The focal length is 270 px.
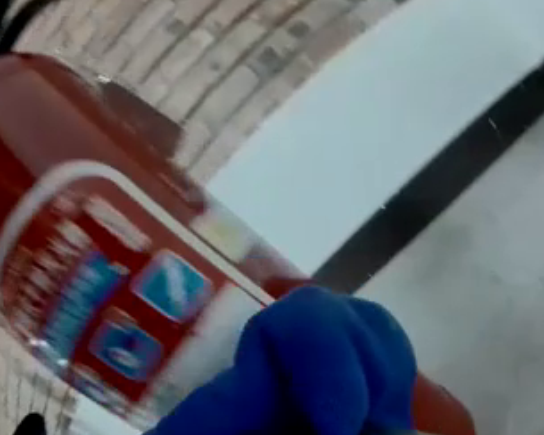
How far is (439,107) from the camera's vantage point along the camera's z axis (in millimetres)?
423

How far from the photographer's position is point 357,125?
0.458m

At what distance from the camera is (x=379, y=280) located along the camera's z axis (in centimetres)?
45.6

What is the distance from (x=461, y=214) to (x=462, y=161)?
99 millimetres

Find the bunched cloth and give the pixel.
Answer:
(320, 371)

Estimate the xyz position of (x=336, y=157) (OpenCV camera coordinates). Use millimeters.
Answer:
(106, -105, 467)

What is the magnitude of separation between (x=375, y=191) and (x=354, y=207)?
0.047 metres

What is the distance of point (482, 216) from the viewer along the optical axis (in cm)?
40.9

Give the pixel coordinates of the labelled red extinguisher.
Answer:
(68, 246)

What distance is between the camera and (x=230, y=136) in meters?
0.511

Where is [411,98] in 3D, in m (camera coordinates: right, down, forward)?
(0.228, -0.220, 0.435)

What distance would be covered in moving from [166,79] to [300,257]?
1.351ft

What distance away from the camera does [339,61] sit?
1.537 ft

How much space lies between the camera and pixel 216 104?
1.657 feet

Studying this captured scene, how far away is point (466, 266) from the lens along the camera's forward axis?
415 millimetres

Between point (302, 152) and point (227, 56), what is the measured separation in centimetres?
22.4

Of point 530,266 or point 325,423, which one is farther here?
point 530,266

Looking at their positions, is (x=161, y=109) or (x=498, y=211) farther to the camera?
(x=161, y=109)
